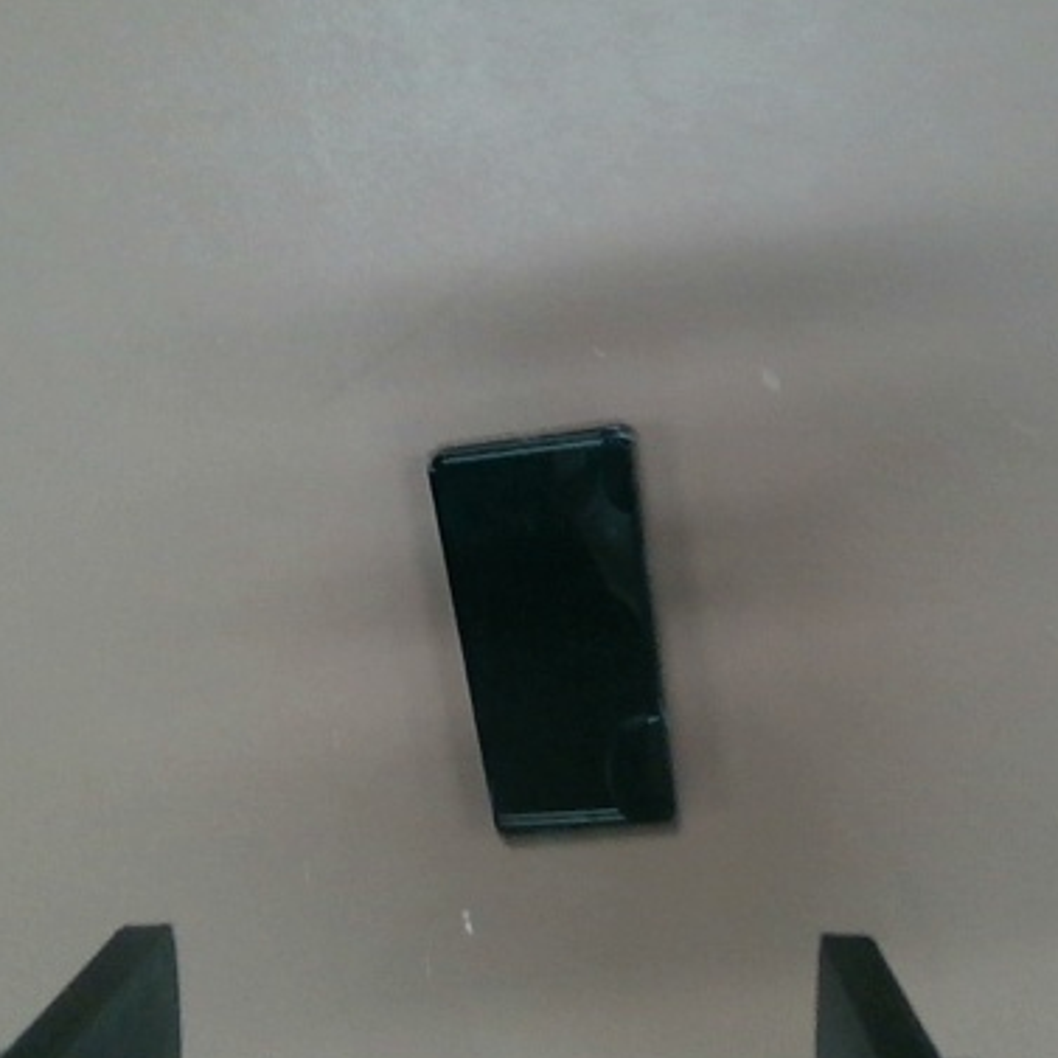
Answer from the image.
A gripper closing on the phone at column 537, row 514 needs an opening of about 7 centimeters.
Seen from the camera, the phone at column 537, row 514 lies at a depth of 38 centimeters.
